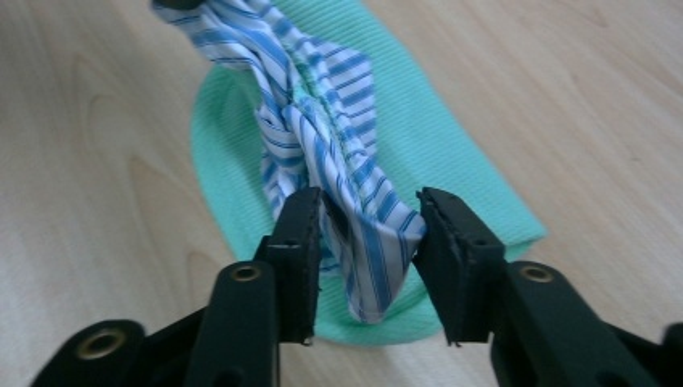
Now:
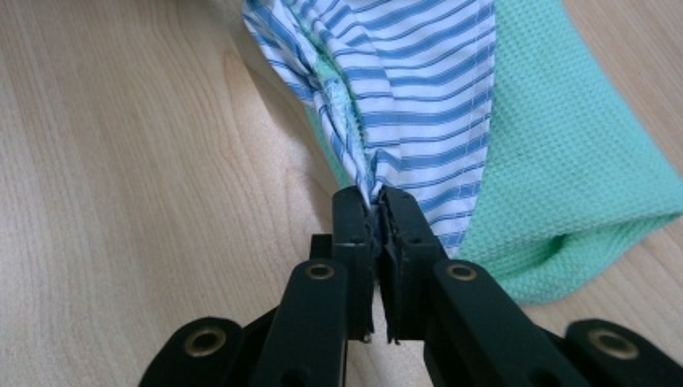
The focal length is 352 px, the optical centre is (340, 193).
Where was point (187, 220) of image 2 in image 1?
[103, 314]
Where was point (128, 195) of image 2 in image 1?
[50, 302]
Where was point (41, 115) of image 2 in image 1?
out of view
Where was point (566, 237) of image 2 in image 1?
hidden
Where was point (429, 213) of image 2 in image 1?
hidden
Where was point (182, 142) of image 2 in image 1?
[97, 246]
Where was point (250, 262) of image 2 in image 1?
hidden
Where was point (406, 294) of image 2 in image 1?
on the gripper
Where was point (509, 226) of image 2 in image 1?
hidden
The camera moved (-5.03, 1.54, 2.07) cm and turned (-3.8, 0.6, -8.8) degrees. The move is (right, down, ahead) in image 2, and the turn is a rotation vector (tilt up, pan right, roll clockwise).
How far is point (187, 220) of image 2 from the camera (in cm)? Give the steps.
In image 1: (103, 314)
Lens distortion: small
Without the rotation = (103, 314) rotated by (3.8, -0.6, 8.8) degrees = (88, 252)
Shift in x = 88 - 187 = -99 px
Pixels from centre = 88 - 340 = -252 px
Depth = (focal length · move right - pixels from centre · move ahead) / shift = (352 · (-5.03) - (-252) · 2.07) / (-99) = (-1770.56 - (-521.64)) / (-99) = -1248.92 / (-99) = 12.6 cm
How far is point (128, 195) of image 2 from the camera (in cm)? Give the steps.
In image 1: (50, 302)
Lens distortion: small
Without the rotation = (50, 302) rotated by (3.8, -0.6, 8.8) degrees = (36, 233)
Shift in x = 36 - 128 = -92 px
Pixels from centre = 36 - 340 = -304 px
Depth = (focal length · move right - pixels from centre · move ahead) / shift = (352 · (-5.03) - (-304) · 2.07) / (-92) = (-1770.56 - (-629.28)) / (-92) = -1141.28 / (-92) = 12.4 cm
